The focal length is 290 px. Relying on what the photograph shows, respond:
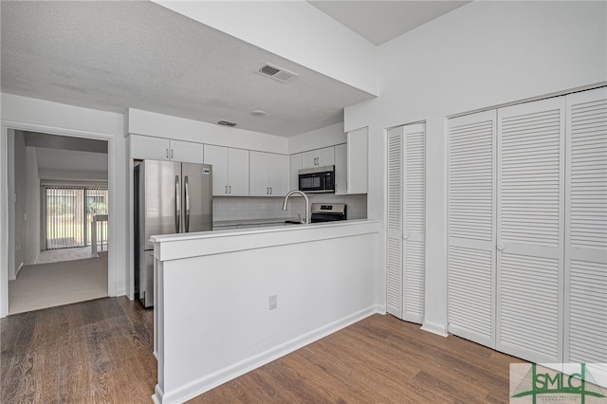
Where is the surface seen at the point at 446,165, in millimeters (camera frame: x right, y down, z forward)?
(1315, -336, 2662)

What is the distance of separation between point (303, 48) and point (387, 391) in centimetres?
264

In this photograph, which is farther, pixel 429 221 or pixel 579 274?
pixel 429 221

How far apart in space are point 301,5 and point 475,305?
117 inches

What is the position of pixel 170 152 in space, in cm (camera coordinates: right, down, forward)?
(-182, -68, 394)

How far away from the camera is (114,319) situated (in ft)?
10.1

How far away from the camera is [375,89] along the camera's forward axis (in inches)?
125

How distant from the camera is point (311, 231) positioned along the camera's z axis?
255 cm

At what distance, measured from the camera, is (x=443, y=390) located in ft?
6.14

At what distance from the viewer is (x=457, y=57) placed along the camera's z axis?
2568 mm

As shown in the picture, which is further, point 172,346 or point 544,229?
point 544,229

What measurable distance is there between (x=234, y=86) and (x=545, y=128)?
2.67 metres

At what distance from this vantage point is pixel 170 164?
3.55 meters

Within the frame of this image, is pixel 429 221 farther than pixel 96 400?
Yes

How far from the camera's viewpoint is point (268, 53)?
2.25 meters

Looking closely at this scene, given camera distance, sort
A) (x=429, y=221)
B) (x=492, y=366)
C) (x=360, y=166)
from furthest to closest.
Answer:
(x=360, y=166), (x=429, y=221), (x=492, y=366)

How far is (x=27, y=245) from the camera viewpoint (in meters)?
5.99

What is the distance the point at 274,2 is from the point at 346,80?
950 millimetres

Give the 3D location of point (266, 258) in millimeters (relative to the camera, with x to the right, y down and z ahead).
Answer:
(-286, 441, 2260)

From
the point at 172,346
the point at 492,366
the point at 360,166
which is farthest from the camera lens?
the point at 360,166

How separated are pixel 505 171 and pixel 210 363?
8.70ft

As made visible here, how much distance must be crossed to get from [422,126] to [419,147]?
0.67 feet

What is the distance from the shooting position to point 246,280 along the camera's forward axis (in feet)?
7.00
